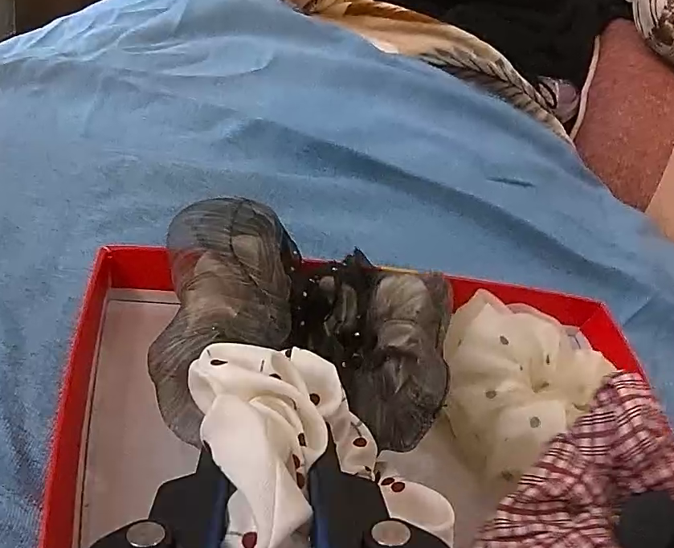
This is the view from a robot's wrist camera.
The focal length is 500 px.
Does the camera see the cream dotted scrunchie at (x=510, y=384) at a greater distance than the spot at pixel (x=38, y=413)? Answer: yes
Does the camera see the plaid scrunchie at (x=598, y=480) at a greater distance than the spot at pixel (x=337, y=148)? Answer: no
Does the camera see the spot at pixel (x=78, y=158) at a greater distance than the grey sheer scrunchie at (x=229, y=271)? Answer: yes
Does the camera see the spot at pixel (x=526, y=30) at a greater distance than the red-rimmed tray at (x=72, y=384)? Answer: yes
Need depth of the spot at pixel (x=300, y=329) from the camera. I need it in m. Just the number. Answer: 0.150
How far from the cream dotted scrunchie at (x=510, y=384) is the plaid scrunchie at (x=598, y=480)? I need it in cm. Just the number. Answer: 6.0
